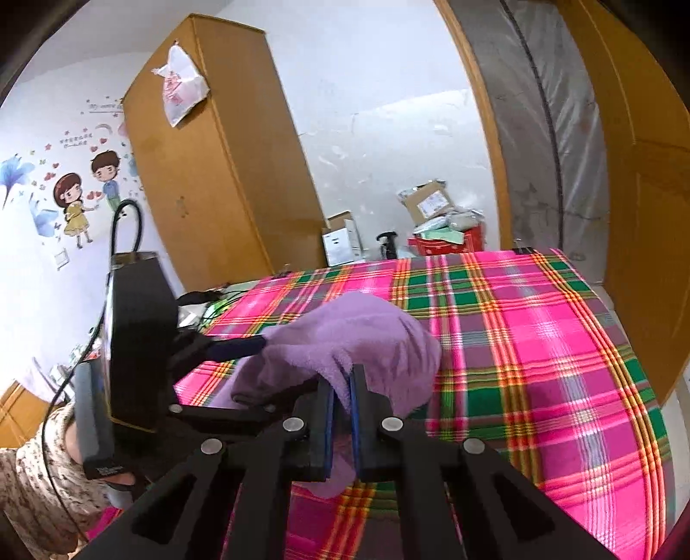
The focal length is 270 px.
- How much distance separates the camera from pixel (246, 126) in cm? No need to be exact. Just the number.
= 91
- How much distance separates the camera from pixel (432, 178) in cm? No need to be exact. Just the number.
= 113
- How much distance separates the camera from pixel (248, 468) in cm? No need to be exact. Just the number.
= 6
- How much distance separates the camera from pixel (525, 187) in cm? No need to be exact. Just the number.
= 112
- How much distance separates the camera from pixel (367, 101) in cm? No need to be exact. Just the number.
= 101
